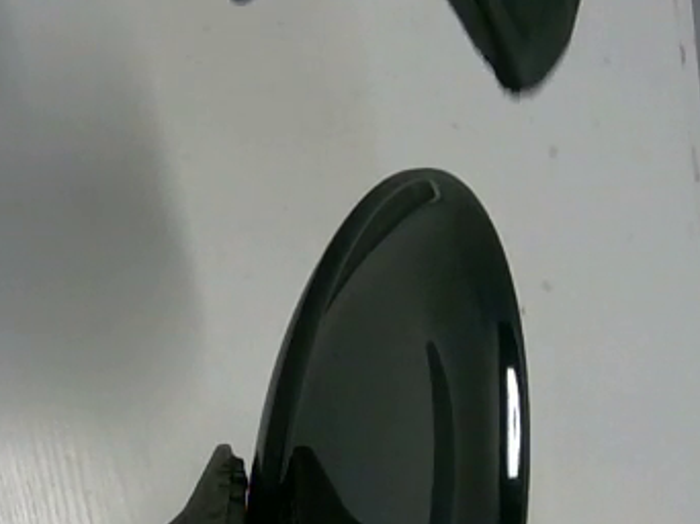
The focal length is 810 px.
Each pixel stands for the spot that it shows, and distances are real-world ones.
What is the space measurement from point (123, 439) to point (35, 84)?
17.6 centimetres

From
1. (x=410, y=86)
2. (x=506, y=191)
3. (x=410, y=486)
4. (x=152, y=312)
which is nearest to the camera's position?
(x=410, y=486)

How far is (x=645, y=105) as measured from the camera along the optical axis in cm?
60.1

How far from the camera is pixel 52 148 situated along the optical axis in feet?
1.229

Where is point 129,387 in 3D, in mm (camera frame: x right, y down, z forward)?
(-111, 63, 393)

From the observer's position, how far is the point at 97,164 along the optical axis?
386mm

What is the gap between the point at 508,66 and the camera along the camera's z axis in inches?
5.26

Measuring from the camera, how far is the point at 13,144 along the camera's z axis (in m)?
0.365

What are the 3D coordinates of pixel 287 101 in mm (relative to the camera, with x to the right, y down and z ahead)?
(-35, -86, 444)

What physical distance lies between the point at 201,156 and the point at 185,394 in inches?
4.84

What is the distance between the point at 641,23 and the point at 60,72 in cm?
41.1

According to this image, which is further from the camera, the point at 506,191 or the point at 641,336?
the point at 641,336

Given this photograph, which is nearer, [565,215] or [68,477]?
[68,477]

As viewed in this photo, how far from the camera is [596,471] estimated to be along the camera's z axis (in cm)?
57.8

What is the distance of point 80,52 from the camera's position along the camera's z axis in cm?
38.3

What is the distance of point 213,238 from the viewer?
0.419 meters

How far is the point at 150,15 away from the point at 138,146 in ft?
0.213

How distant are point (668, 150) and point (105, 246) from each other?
1.385 ft

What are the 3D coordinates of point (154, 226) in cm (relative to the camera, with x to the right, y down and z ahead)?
(-9.9, -1.8, 40.2)

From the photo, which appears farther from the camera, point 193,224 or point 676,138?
point 676,138

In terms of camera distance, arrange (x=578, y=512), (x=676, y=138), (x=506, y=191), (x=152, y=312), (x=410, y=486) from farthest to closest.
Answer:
(x=676, y=138) → (x=578, y=512) → (x=506, y=191) → (x=152, y=312) → (x=410, y=486)

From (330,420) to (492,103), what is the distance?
0.393m

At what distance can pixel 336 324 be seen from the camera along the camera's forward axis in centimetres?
16.4
